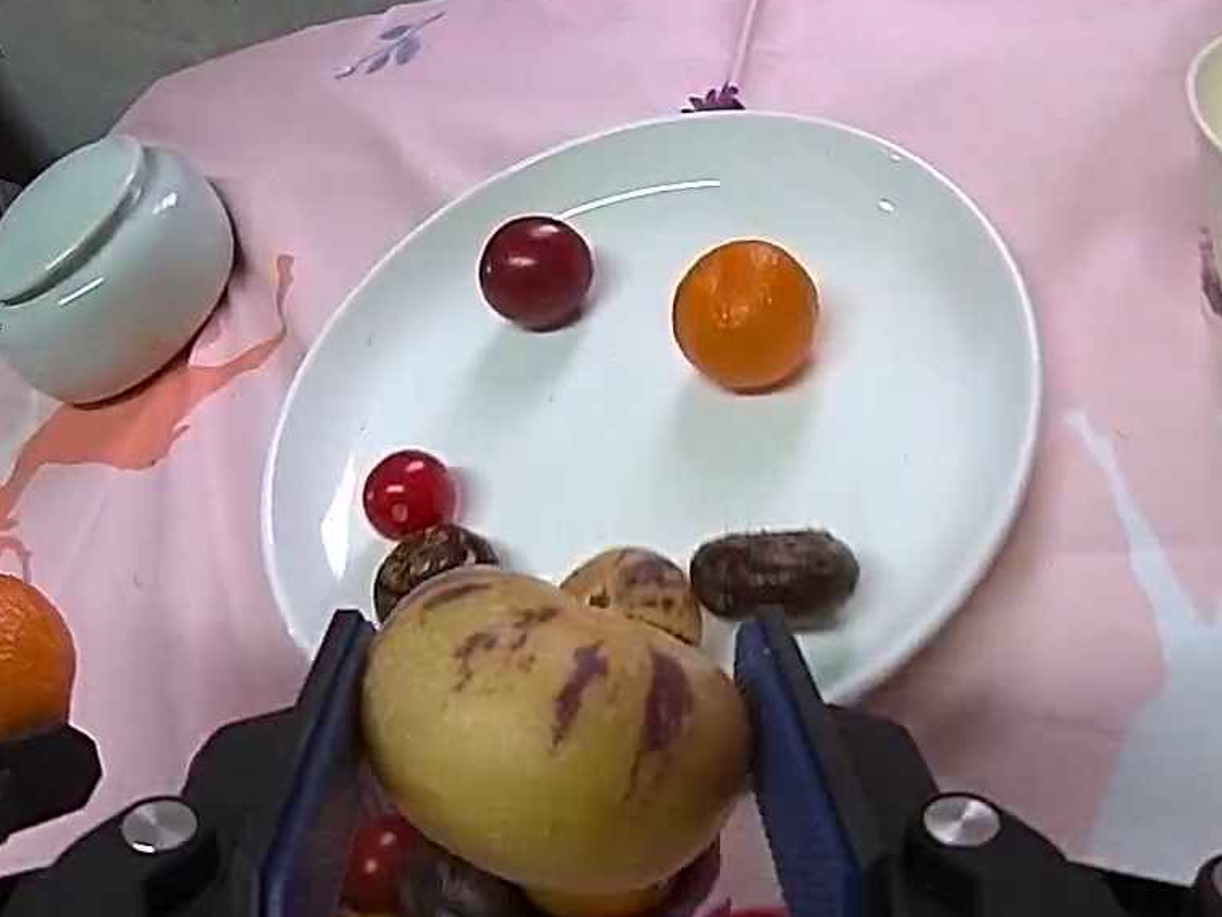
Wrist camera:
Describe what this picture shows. A gripper with blue-lined jaws holds a yellow fruit with purple streaks in front of a white plate that has several small round and oblong items on it, on a pink patterned cloth.
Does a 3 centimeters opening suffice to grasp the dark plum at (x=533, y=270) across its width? no
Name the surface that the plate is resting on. A pink patterned tablecloth
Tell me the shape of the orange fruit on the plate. It is round, like a ball.
